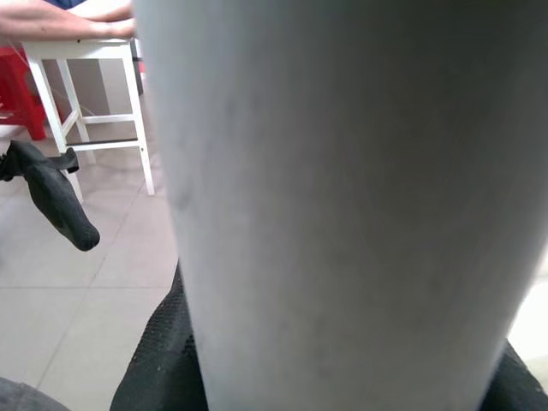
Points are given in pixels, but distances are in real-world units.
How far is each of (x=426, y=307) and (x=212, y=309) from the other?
3.5 cm

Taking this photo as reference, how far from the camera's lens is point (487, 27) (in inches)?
1.51

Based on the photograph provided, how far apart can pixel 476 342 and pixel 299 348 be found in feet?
0.097

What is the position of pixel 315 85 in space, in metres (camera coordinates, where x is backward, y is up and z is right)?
(-0.041, 0.014, 0.005)

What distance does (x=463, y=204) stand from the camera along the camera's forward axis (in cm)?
4.6

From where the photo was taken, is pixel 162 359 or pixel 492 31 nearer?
pixel 492 31

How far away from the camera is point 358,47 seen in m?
0.039

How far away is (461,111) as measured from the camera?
1.60 inches

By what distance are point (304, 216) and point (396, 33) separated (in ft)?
0.080

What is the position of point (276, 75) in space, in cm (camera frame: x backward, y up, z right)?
(-4.2, 1.5, 0.0)

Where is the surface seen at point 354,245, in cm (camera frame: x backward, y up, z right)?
(-4.8, -0.6, 1.1)

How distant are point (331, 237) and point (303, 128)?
0.015 metres

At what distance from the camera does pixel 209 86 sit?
4.6 centimetres

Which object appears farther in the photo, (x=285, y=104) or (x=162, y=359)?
(x=162, y=359)

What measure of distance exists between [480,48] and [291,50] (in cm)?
2.1

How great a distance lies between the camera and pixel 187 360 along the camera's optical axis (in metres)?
0.065

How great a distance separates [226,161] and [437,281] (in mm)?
35

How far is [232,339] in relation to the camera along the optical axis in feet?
0.197

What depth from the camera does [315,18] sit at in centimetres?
3.8

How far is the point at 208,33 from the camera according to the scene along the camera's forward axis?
0.043m
